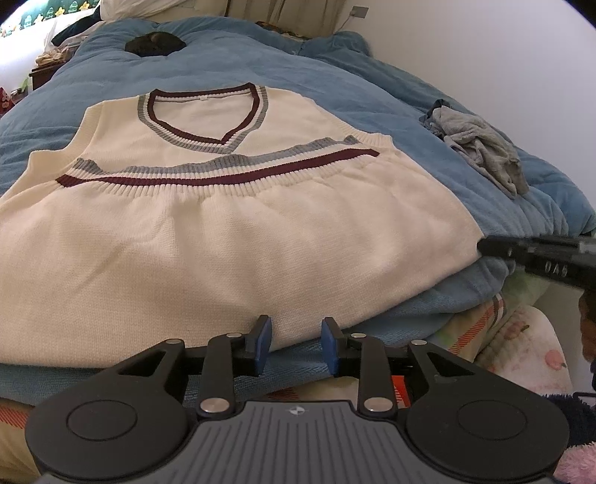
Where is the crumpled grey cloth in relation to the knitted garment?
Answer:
To its right, further back
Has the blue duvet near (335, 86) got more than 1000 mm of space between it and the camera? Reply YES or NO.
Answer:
NO.
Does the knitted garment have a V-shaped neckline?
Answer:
Yes, its neckline is V-shaped.
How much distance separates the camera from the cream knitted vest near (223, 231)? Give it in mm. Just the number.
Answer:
169
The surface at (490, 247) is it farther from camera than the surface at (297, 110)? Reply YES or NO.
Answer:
NO.
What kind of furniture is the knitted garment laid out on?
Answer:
A bed
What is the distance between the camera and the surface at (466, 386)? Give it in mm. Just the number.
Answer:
60
